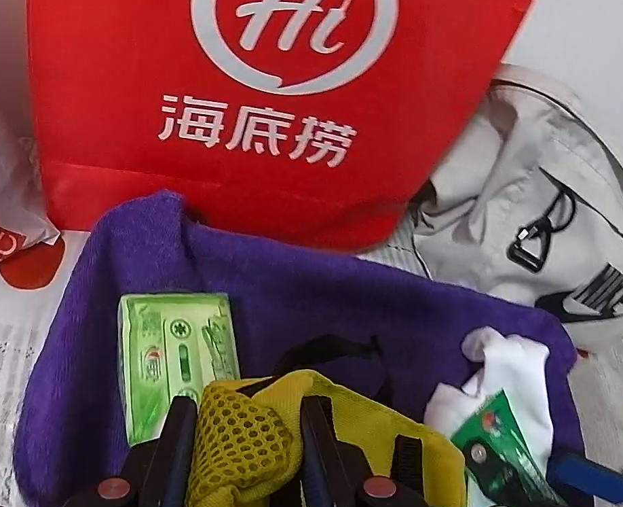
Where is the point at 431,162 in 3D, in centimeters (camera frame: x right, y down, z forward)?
(7.2, -5.4, 23.8)

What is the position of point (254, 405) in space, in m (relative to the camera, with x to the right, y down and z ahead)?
(-0.015, 0.042, 0.108)

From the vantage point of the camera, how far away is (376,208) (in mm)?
259

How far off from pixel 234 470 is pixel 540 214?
0.262 meters

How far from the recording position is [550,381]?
0.890 feet

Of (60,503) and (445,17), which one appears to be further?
(445,17)

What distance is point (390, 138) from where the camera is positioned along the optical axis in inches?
8.48

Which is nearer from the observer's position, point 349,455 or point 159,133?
point 349,455

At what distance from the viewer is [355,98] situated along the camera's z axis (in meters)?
0.192

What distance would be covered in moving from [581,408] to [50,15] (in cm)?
46.8

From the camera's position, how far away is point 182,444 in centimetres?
8.6

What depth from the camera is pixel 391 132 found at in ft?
0.695

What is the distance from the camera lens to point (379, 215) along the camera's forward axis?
26.6 cm

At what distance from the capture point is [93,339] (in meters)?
0.160

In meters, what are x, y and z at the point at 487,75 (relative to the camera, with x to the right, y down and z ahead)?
(0.095, -0.095, 0.192)

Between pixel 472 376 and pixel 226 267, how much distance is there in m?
0.185

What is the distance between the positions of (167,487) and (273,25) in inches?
6.55

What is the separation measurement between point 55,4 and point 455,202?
26.2cm

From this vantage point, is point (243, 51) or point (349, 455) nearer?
point (349, 455)

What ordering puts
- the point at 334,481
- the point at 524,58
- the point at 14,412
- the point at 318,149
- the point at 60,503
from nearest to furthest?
the point at 334,481 < the point at 60,503 < the point at 14,412 < the point at 318,149 < the point at 524,58

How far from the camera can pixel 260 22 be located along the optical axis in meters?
0.153

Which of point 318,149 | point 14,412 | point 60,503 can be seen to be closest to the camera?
point 60,503

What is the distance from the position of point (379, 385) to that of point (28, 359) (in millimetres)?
195
